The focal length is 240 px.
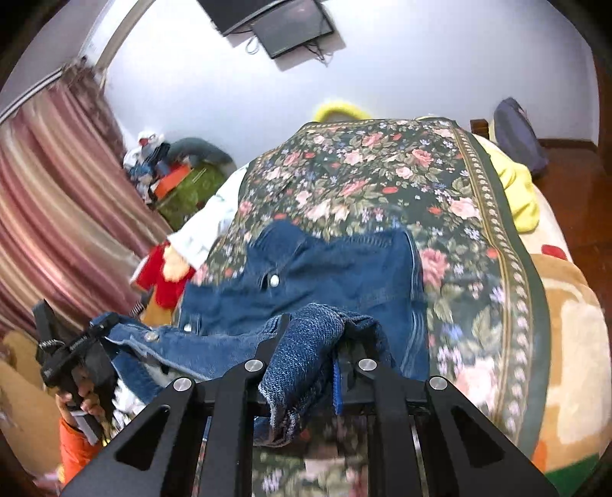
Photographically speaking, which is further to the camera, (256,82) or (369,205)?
(256,82)

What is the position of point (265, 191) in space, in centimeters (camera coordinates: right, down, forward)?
(-12.9, -20.1, 68.1)

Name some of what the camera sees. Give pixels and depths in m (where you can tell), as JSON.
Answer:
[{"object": "snaps", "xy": [274, 281], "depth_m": 0.428}, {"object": "orange sleeve", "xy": [75, 451]}]

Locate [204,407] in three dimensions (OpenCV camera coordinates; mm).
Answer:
(-35, 50, 61)

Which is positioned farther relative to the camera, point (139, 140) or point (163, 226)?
point (163, 226)

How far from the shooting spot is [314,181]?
2.059 feet

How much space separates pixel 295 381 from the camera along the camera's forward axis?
0.08 metres

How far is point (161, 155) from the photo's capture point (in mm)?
1319

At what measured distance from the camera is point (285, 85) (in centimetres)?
116.3

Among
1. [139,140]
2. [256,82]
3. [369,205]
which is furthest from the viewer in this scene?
[139,140]

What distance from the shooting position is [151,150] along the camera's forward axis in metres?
1.33

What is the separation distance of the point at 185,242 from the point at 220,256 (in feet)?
0.80

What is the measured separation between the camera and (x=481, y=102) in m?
0.90

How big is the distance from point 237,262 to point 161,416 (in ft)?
1.68

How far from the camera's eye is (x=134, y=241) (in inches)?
60.53

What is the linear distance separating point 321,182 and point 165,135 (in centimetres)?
175.8

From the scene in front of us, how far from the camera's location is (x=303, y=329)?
0.10 meters

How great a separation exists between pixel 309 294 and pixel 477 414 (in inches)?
12.42
